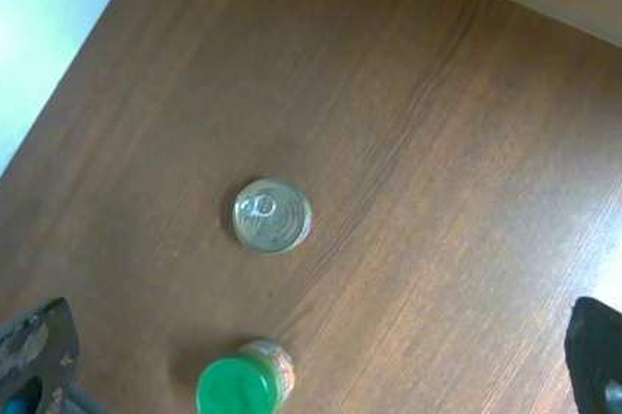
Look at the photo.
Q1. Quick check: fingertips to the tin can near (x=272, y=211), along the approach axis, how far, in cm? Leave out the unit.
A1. 33.4

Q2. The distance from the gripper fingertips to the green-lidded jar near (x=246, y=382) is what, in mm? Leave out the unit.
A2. 350

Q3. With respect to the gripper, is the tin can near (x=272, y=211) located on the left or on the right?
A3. left

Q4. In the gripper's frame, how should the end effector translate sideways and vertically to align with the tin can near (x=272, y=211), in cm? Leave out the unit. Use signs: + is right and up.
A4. (-5.4, -18.3)

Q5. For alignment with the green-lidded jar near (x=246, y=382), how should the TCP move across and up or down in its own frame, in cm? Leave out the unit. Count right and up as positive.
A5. (-6.7, -27.3)

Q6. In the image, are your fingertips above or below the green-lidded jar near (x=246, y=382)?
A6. above

